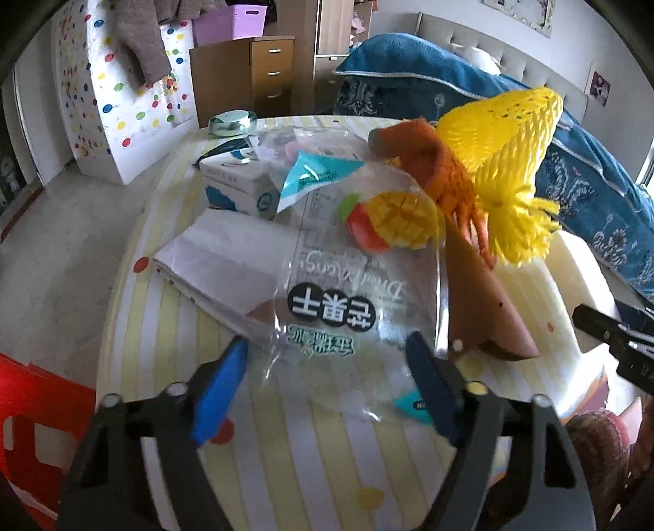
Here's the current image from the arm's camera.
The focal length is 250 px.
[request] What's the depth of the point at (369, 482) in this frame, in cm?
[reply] Estimated at 8 cm.
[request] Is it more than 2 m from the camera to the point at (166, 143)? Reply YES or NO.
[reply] NO.
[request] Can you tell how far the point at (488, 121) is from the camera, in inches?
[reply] Roughly 6 in from the viewpoint.
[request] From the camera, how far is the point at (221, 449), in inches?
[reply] It's 3 in away.
